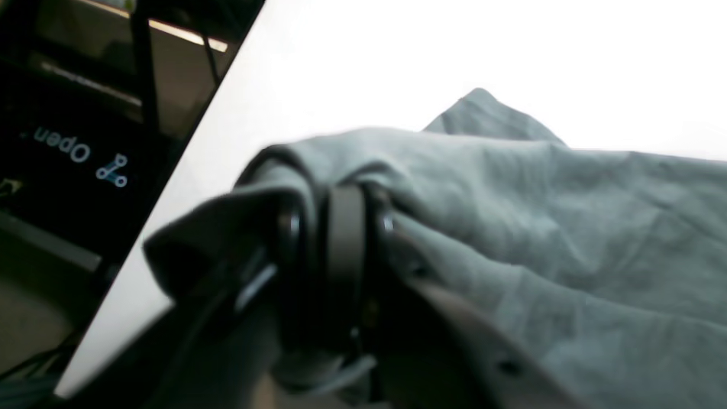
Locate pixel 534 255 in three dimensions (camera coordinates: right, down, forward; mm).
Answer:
(100, 31, 253)

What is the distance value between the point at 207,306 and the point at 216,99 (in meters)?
0.306

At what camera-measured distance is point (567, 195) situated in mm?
264

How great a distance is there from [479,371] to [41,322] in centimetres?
127.3

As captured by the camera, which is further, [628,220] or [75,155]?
[75,155]

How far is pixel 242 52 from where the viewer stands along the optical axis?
36.0 cm

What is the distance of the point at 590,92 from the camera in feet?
1.125

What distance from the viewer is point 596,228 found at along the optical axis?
26.1 cm

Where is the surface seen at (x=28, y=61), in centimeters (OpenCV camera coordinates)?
(-71.0, -30.5, 83.1)

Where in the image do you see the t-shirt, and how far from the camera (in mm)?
(589, 243), 258 mm

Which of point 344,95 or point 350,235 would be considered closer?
point 350,235

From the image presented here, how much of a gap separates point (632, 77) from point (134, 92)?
2.255ft

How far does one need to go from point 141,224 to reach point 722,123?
767 millimetres

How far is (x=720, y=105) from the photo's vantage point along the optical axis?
33.8 cm

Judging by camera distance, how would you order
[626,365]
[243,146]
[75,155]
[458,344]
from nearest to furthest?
[458,344], [626,365], [243,146], [75,155]

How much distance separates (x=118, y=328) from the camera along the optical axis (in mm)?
279

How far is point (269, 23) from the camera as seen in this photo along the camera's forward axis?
36.9cm

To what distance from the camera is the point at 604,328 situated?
24.3 cm
